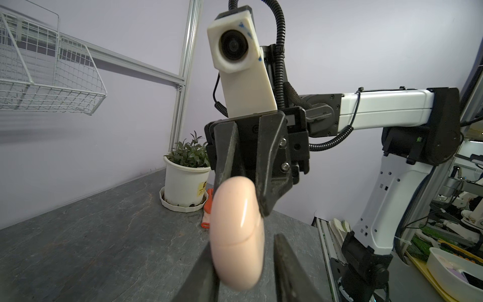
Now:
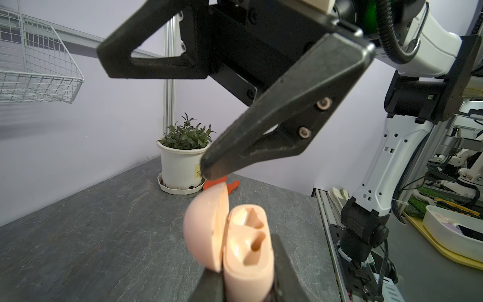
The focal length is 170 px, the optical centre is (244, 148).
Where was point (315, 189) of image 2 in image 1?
[315, 218]
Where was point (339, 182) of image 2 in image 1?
[340, 213]
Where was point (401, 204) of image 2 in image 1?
[403, 243]
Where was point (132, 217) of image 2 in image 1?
[130, 231]
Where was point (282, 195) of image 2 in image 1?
[283, 222]
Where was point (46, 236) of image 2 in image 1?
[43, 245]
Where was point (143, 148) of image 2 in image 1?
[148, 160]
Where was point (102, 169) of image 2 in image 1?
[106, 178]
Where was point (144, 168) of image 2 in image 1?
[146, 181]
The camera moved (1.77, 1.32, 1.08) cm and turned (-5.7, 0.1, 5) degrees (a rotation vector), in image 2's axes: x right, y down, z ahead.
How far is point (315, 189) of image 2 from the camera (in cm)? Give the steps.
Same point in image 1: (315, 218)
Lens distortion: small, but non-square pixels can throw off triangulation
Estimated depth ≈ 74.7 cm
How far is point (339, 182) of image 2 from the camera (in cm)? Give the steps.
Same point in image 1: (340, 213)
Lens distortion: small
Without the rotation = (340, 213) rotated by (5.7, -0.1, -5) degrees = (341, 186)
Disparity in y = 186 - 182 = 4 px, too small to triangulate
Estimated depth ≈ 71.9 cm
